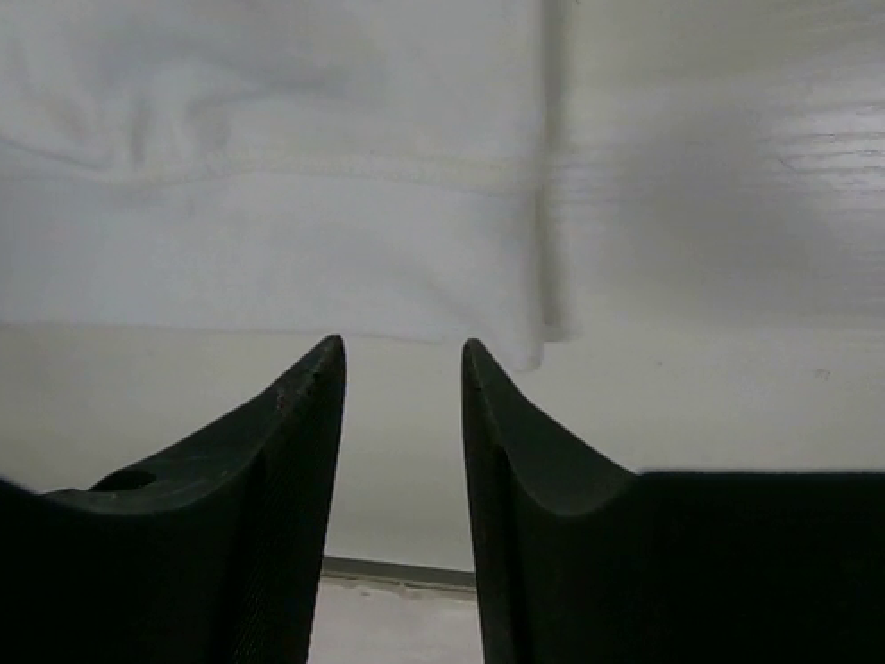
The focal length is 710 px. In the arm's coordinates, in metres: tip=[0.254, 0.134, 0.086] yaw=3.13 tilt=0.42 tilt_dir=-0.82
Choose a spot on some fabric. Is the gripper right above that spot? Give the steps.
Fabric: pixel (172, 81)
Where the gripper would land: (486, 189)
Offset right in the image ≈ -0.103 m
Offset up in the image ≈ 0.026 m
Image right, in the arm's axes = (cos(yaw), sin(yaw)) = (cos(3.13), sin(3.13)) = (-1.000, 0.012)
Image up, in the arm's axes = (-sin(yaw), cos(yaw)) = (-0.012, -1.000)
Move = offset right × image right + offset up × image up = -0.103 × (-1.000, 0.012) + 0.026 × (-0.012, -1.000) = (0.103, -0.027) m
New position = tip + move = (0.254, 0.134) + (0.103, -0.027) = (0.357, 0.107) m
Length of the move = √(0.103² + (-0.027)²) = 0.106 m
Lined up (within 0.02 m)? 0.106 ≥ 0.02, so no
